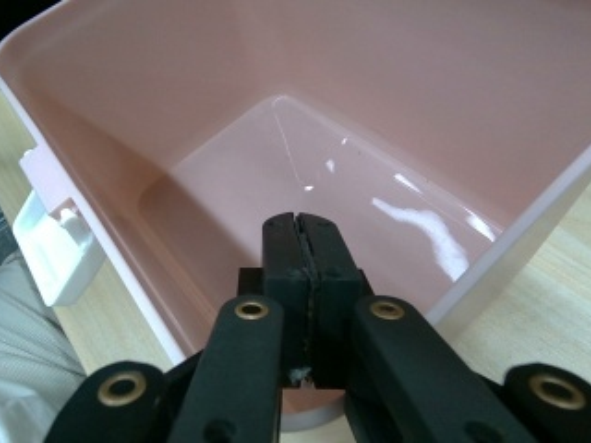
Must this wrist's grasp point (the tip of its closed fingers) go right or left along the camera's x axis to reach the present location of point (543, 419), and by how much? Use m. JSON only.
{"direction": "right", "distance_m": 0.032}

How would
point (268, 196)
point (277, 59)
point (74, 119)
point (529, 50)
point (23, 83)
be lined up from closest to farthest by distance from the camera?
point (529, 50), point (23, 83), point (74, 119), point (268, 196), point (277, 59)

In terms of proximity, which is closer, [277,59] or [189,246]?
[189,246]

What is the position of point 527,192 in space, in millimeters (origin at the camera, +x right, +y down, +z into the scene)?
(110, -14, 201)

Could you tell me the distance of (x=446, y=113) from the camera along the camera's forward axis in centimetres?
20.9

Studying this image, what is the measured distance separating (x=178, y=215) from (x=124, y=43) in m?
0.106

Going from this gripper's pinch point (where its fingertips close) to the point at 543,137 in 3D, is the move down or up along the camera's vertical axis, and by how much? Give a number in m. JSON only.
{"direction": "up", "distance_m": 0.042}

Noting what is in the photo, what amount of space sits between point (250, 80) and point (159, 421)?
265 mm

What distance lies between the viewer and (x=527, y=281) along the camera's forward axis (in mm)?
206

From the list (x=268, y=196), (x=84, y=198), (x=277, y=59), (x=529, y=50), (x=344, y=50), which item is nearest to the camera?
(x=84, y=198)

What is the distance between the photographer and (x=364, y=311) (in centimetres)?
7.3

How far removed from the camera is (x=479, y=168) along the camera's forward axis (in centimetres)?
21.5

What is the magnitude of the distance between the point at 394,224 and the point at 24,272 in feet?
1.087

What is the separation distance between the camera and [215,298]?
0.224 metres

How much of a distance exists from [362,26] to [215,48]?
0.308 feet

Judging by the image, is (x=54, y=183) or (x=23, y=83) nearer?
(x=54, y=183)

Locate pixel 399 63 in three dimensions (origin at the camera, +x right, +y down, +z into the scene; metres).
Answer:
(0.053, -0.082, 0.211)

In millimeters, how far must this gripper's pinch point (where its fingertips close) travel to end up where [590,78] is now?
124

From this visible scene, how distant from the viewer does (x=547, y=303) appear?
7.86 inches

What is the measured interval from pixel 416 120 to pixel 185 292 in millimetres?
161

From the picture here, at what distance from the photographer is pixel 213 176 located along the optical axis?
27.5 centimetres

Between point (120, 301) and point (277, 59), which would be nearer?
point (120, 301)

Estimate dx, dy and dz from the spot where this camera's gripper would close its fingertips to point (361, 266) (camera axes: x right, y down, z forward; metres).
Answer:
(0.036, 0.018, 0.109)

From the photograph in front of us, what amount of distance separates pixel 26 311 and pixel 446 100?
1.175 ft

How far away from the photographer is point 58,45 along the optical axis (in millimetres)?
189

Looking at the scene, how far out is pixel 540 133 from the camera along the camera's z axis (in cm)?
17.9

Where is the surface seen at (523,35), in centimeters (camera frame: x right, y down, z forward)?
(8.6, -7.1, 16.0)
